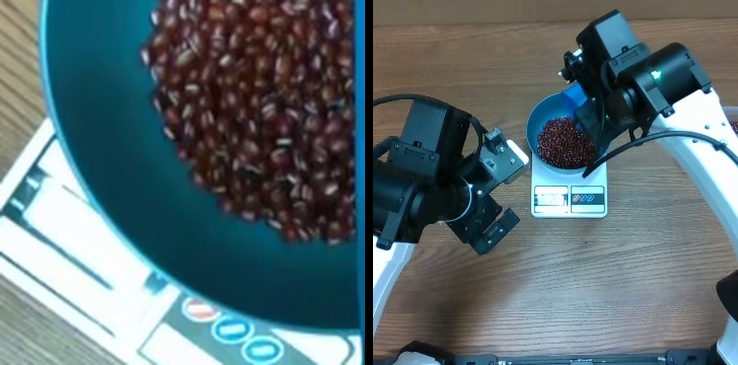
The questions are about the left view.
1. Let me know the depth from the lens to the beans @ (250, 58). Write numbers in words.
eleven inches
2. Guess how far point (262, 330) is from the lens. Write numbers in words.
twelve inches
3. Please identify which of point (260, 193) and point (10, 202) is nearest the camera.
point (260, 193)
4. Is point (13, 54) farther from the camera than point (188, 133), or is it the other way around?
point (13, 54)
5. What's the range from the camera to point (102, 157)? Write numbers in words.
ten inches
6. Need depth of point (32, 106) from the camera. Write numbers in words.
thirteen inches
